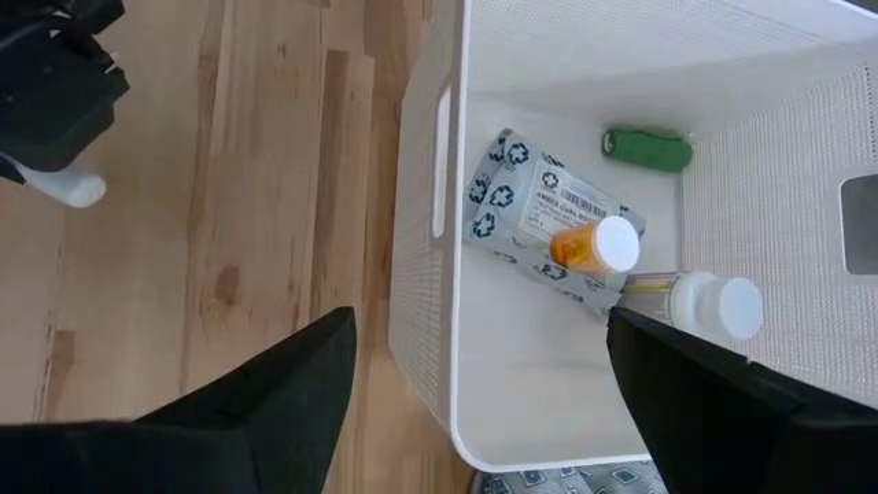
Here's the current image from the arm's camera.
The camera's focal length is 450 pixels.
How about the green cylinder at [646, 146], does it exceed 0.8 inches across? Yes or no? Yes
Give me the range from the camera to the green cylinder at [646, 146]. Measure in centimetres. 48.7 centimetres
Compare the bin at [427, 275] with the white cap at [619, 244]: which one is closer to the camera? The bin
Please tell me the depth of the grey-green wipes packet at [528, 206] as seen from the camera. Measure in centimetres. 40.6 centimetres
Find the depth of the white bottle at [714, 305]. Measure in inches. 14.3 inches
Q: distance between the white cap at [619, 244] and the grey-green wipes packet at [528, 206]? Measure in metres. 0.090 metres
